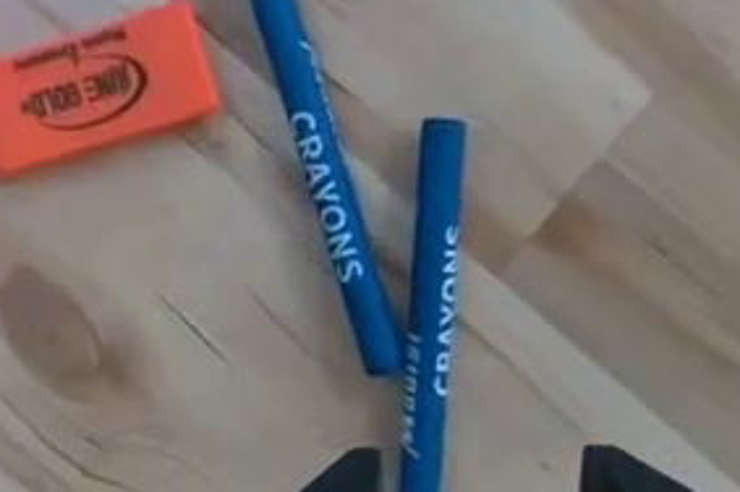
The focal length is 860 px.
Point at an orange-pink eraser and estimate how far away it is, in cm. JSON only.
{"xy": [90, 87], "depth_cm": 15.9}
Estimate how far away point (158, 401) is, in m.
0.171
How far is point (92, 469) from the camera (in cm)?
17.4
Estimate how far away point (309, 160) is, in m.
0.157
